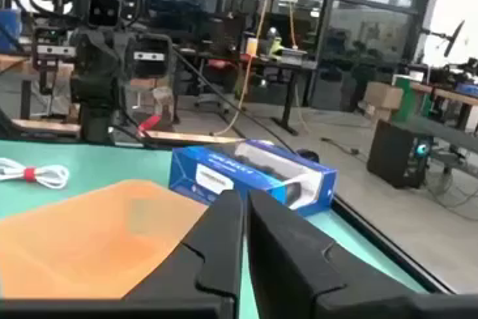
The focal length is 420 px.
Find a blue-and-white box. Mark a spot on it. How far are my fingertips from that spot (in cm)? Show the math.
Where the fingertips would meet: pixel (253, 211), depth ~ 10.9 cm
Blue-and-white box: pixel (242, 166), depth ~ 57.4 cm
Ahead = object depth - fingertip depth = 57.4 - 10.9 = 46.5 cm
Right of the fingertips ~ 2.9 cm
Down from the fingertips ~ 1.9 cm
Straight-line distance = sqrt(ahead**2 + right**2 + down**2) = sqrt(46.5**2 + 2.9**2 + 1.9**2) = 46.6 cm
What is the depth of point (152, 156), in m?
0.751
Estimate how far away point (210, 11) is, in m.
4.220
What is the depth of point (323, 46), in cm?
491.8
